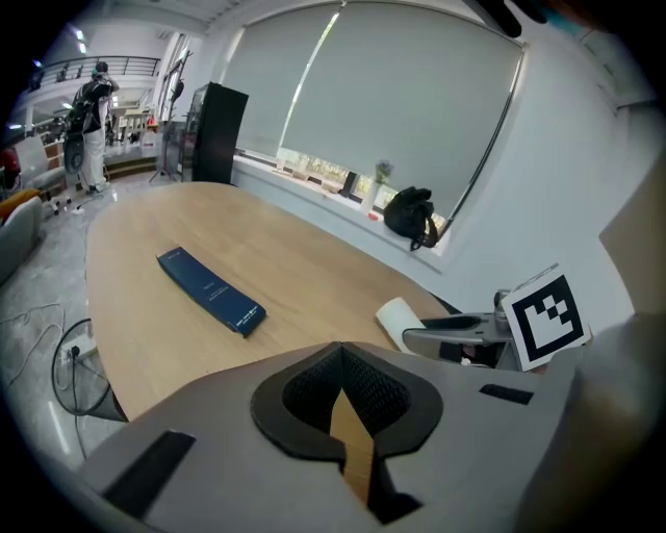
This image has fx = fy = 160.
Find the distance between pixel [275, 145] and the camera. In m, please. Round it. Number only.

1.33

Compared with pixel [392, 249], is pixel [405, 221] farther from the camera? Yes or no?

no

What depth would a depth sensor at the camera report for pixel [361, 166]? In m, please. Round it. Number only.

1.14

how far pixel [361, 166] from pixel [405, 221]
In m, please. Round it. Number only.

0.60

